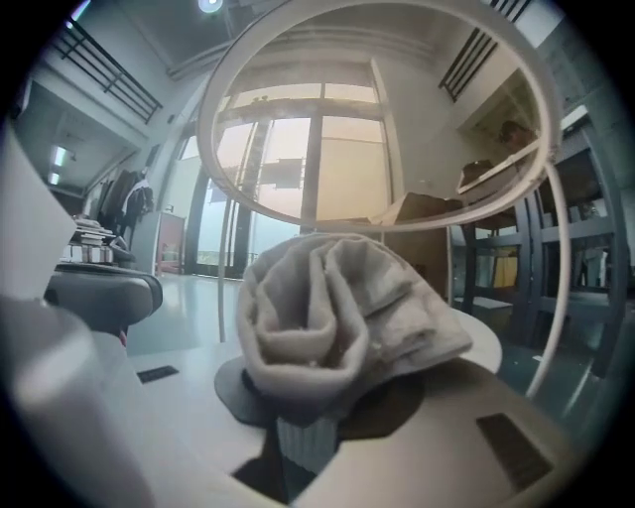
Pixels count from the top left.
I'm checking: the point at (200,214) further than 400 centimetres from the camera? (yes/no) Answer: no
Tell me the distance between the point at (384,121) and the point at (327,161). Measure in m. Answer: 1.140 metres
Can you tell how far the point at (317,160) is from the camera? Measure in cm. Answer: 176.9 centimetres
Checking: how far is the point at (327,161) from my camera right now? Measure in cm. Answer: 176.9 centimetres
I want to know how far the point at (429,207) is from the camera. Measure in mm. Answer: 689 millimetres
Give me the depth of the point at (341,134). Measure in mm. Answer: 1806 millimetres
